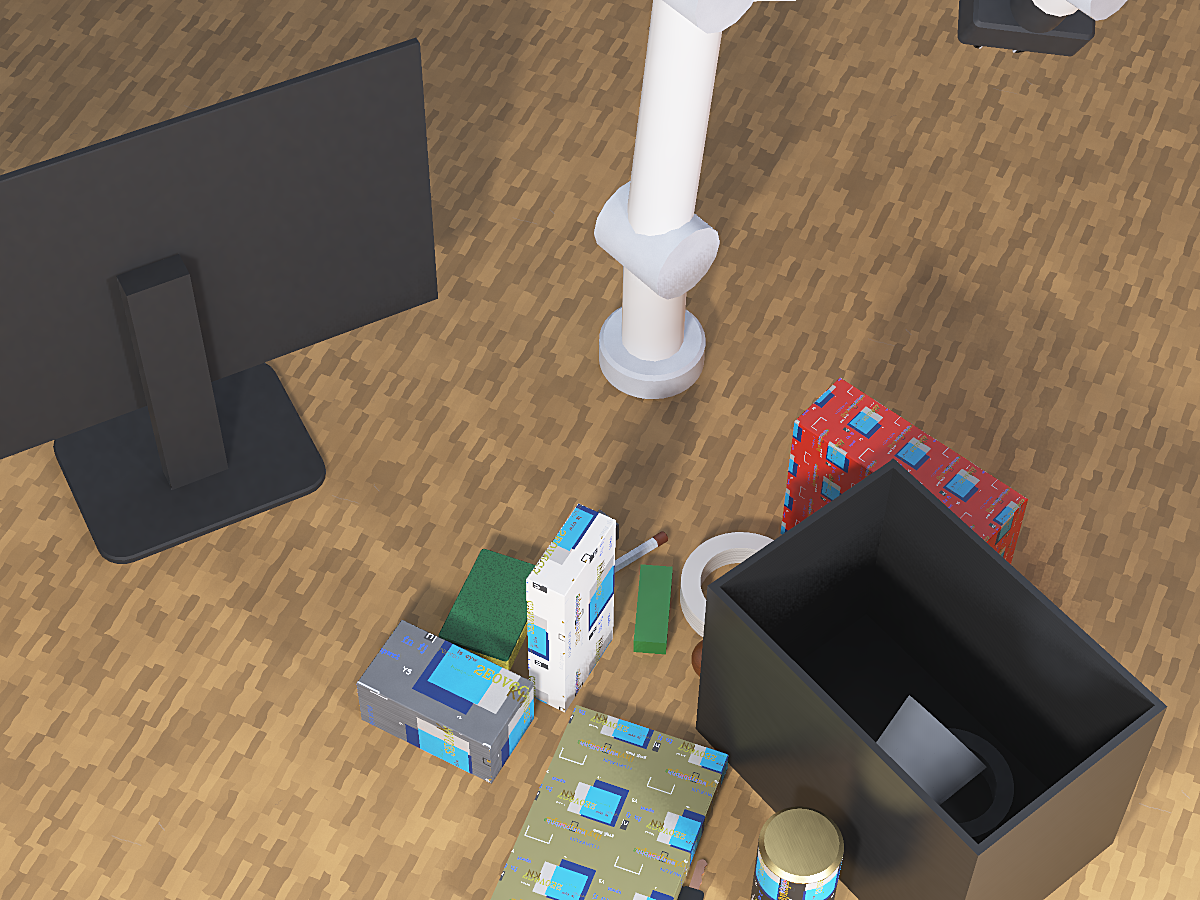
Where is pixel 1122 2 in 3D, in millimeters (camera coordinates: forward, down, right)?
(2076, -404, 472)

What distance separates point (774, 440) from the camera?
85.14 inches

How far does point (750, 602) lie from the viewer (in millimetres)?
1857

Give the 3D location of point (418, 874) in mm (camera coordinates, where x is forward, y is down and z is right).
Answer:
(1887, 348, -149)

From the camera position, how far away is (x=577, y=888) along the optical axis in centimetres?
185.4

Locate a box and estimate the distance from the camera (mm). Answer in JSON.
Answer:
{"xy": [571, 606], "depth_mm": 1867}

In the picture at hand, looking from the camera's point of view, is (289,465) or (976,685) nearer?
(976,685)

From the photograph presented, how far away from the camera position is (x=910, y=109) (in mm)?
2432

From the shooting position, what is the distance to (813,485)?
6.585ft

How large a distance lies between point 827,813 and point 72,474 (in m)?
0.772

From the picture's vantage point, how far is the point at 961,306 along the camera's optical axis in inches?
89.20

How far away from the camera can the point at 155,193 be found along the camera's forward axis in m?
1.861

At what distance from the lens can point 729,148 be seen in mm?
2394

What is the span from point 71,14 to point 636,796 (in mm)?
1146

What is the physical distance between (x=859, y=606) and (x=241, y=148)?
2.173 ft

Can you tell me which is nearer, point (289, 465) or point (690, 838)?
point (690, 838)

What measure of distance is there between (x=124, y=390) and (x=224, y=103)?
0.316 metres

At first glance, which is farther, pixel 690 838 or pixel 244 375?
pixel 244 375
